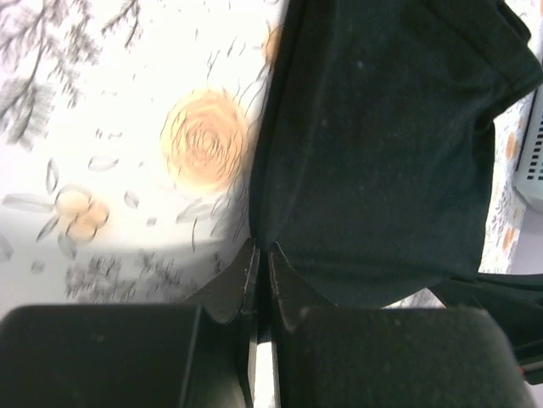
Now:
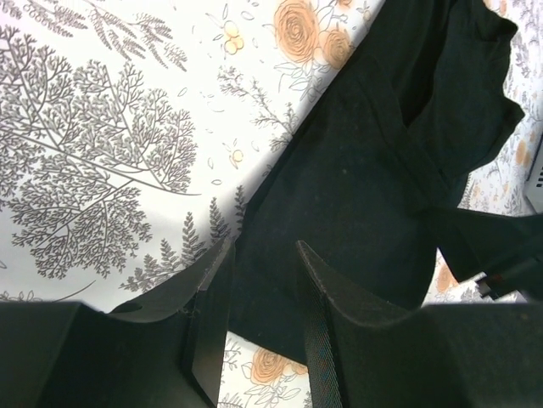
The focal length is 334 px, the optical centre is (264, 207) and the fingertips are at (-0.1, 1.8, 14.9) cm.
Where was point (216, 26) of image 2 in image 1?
[38, 212]
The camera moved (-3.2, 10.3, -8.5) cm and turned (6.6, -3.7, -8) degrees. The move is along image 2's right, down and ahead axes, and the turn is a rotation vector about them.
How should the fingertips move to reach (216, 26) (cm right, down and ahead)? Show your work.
In image 1: (38, 212)
Lens distortion: small
Corrected for the turn = (38, 212) rotated by (-6.6, 3.7, 8) degrees = (66, 221)
Disparity in y = 221 − 26 = 195 px
Pixels from centre = 221 − 207 = 14 px
Depth = (focal length × move down − pixels from centre × move ahead) ÷ disparity = (334 × 10.3 − 14 × (-8.5)) ÷ 195 = (3440.2 − (-119)) ÷ 195 = 3559.2 ÷ 195 = 18.3 cm
Right of the camera = (x − centre x) × depth ÷ focal length = (216 − 264) × 18.3 ÷ 334 = -2.6 cm
Down from the camera = (y − centre y) × depth ÷ focal length = (26 − 207) × 18.3 ÷ 334 = -9.9 cm
Offset = (right, down, depth) − fingertips = (-2.6, -9.9, 18.3) − (-0.1, 1.8, 14.9) = (-2.5, -11.7, 3.4) cm
If I closed now, would that point be between the fingertips? no
